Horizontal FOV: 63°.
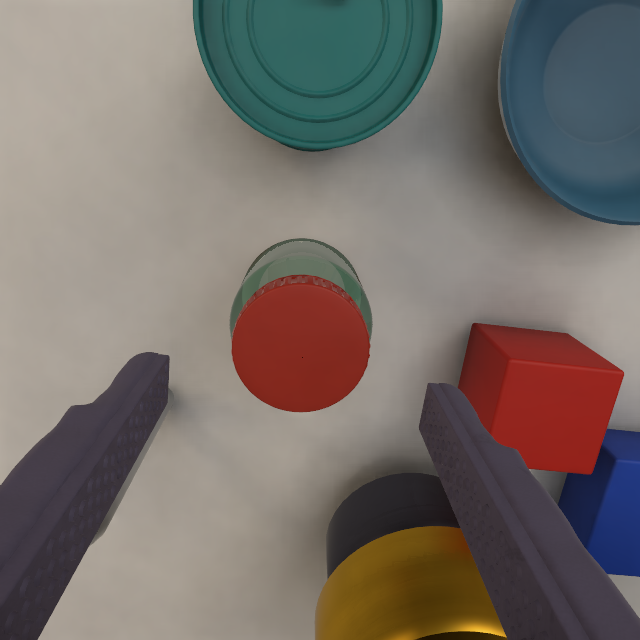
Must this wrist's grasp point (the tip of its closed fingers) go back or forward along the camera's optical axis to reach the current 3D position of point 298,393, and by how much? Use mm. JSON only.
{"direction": "forward", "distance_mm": 56}

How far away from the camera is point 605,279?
30.5 centimetres

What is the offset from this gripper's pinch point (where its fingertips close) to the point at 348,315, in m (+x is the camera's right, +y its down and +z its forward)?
(0.019, -0.025, 0.046)

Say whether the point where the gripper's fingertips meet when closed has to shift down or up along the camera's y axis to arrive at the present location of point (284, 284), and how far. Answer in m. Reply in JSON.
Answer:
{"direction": "up", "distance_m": 0.037}

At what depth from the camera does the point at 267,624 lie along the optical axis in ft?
1.231

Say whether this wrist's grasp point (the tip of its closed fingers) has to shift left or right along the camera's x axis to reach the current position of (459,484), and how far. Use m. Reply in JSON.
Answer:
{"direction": "right", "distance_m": 0.041}

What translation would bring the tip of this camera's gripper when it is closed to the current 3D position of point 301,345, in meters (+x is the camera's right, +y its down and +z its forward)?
(-0.001, -0.013, 0.049)

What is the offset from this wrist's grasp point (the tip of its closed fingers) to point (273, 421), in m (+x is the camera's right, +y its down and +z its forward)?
(-0.022, 0.040, 0.160)

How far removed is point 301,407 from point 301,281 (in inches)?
2.15

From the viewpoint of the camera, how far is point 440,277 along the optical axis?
30.1 cm

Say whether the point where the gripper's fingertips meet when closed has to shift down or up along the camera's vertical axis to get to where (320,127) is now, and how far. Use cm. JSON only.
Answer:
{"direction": "up", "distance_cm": 8.4}

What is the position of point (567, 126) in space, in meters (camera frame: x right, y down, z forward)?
(0.129, -0.101, 0.272)

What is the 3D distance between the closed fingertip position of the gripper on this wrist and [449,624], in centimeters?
12.5

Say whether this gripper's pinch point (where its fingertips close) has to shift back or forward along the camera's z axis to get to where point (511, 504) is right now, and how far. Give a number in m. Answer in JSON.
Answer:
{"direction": "back", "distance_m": 0.059}

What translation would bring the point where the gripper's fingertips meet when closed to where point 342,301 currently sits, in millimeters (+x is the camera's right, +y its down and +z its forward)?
(16, -31, 44)

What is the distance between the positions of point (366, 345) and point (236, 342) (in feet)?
0.176

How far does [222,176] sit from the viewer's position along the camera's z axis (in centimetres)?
28.1

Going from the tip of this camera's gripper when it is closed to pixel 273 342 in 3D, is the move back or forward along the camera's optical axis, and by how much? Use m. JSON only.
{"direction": "forward", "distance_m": 0.048}

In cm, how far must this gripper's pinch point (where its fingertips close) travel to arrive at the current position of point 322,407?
6.0

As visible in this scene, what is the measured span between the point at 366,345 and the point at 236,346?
0.176 ft
